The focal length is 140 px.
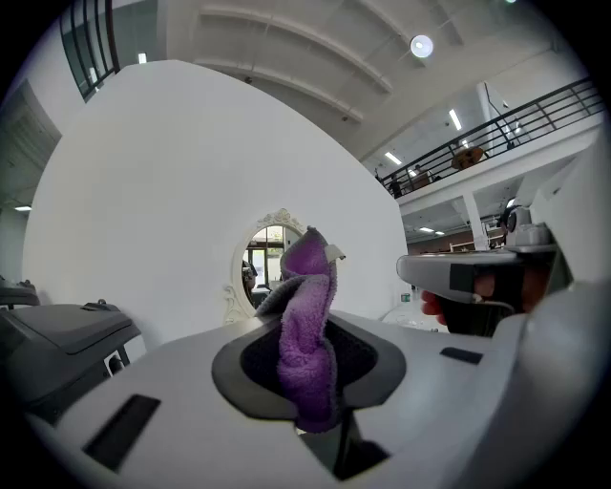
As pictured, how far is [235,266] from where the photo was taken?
69.2 cm

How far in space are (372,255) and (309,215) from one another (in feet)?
2.41

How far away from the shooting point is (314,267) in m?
0.11

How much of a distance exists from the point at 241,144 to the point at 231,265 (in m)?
0.79

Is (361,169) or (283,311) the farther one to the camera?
(361,169)

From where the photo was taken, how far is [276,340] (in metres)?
0.08

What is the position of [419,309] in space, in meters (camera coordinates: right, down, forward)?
(1.049, 0.618, 1.045)

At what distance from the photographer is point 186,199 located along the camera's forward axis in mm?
617

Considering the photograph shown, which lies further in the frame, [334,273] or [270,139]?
[270,139]

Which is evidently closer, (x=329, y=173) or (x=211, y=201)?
(x=211, y=201)

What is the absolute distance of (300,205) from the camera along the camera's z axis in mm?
957

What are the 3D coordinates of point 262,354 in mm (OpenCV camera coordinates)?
(-24, 62, 66)

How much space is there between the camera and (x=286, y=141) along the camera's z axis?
101.9cm

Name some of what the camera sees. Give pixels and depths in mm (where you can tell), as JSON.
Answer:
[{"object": "cloth", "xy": [307, 329], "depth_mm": 76}, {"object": "mirror", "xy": [262, 264]}]

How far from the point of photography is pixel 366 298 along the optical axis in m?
1.14

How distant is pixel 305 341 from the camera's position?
0.07 meters

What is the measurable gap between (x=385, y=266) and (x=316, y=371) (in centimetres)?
153.7

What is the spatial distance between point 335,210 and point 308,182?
301 mm
